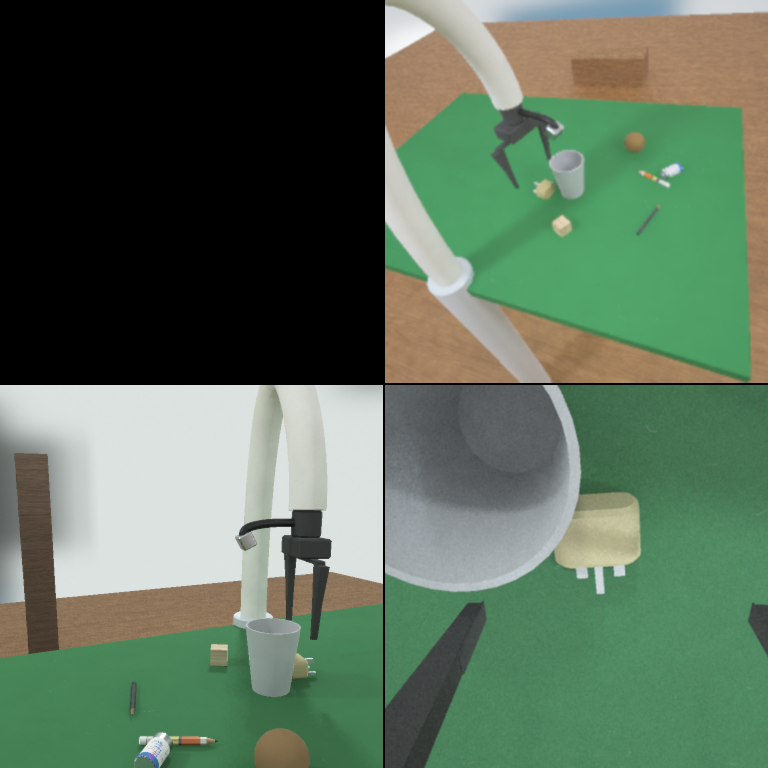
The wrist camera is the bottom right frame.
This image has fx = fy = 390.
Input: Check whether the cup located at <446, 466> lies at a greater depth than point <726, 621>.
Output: No.
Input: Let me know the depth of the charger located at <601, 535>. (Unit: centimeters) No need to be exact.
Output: About 19 cm.
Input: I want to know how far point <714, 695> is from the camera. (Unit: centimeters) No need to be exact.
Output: Roughly 28 cm.
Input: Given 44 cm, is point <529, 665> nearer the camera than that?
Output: Yes.
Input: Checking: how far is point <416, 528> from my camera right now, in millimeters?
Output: Roughly 149 mm from the viewpoint.
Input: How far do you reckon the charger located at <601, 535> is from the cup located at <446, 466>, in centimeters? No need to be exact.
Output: Straight line: 8 cm.
